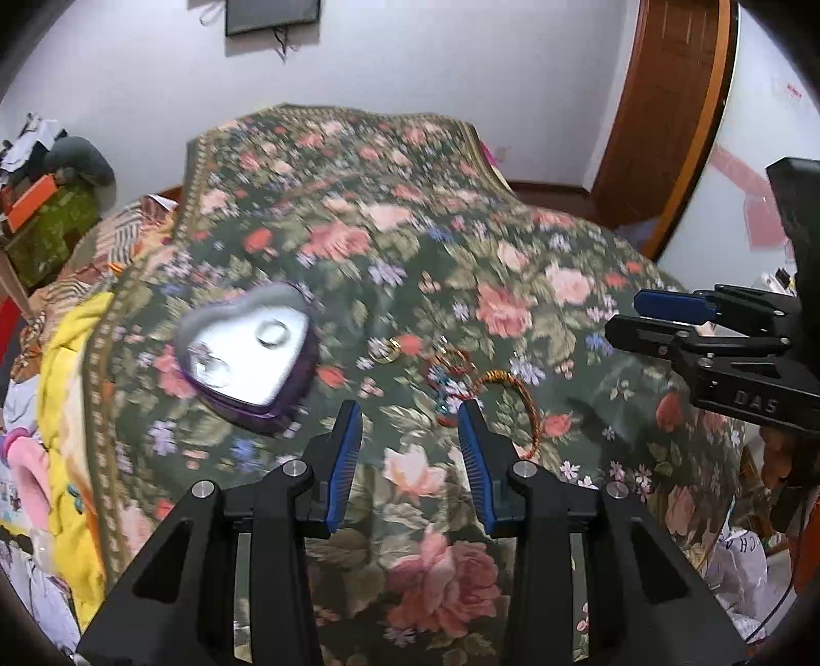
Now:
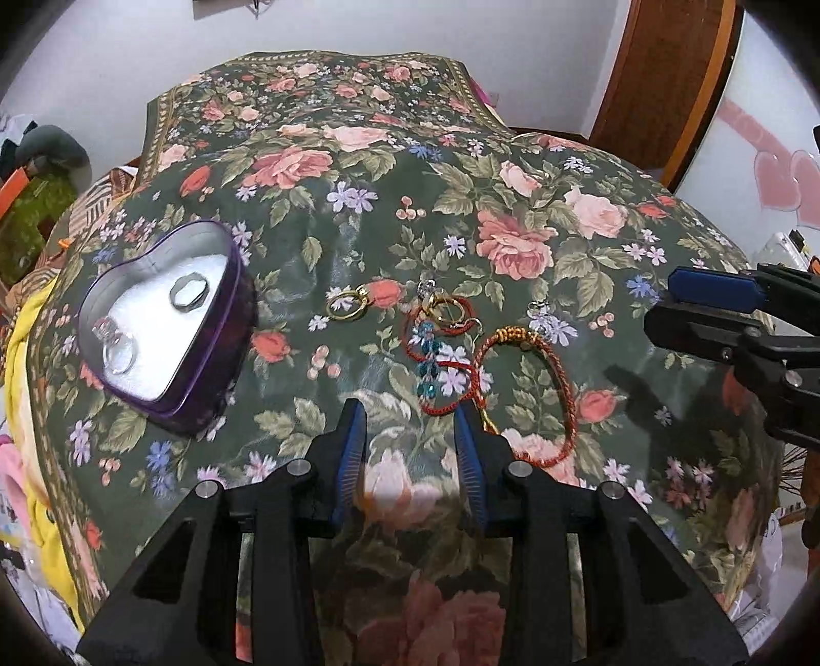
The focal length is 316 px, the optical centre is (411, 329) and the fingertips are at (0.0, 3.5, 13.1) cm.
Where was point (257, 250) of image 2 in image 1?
[317, 307]
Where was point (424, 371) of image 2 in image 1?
[438, 396]
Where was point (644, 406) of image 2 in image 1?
[595, 426]
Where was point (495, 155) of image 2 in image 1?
[495, 236]
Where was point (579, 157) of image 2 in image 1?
[562, 234]
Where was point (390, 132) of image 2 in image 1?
[412, 212]
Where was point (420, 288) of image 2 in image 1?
[435, 342]
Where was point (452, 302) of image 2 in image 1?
[457, 353]
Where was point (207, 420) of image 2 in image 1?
[285, 424]
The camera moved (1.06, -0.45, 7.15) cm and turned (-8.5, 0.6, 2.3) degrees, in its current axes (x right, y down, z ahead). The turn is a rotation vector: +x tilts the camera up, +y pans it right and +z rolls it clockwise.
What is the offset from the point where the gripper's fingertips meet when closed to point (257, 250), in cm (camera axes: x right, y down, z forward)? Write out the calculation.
Match in image 1: (317, 307)
Lens distortion: too large to triangulate
Estimated depth: about 16.2 cm
Right of the camera: about -8.9 cm
Down from the camera: about -4.6 cm
From the fingertips = (right, down, depth) - fingertips = (-8.9, -4.6, 16.2) - (0.0, 3.5, 13.1) = (-8.9, -8.1, 3.1) cm
Between the fingers? no
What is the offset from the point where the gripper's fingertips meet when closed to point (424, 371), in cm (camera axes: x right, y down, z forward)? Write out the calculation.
Match in image 1: (438, 396)
Lens distortion: too large to triangulate
Estimated depth: about 13.7 cm
Right of the camera = (x - centre x) * depth / focal length = (424 - 411) * 13.7 / 316 = 0.6 cm
Down from the camera = (y - centre y) * depth / focal length = (371 - 329) * 13.7 / 316 = 1.8 cm
From the fingertips = (right, down, depth) - fingertips = (0.6, 1.8, 13.7) - (0.0, 3.5, 13.1) = (0.6, -1.7, 0.6) cm
Between the fingers? maybe
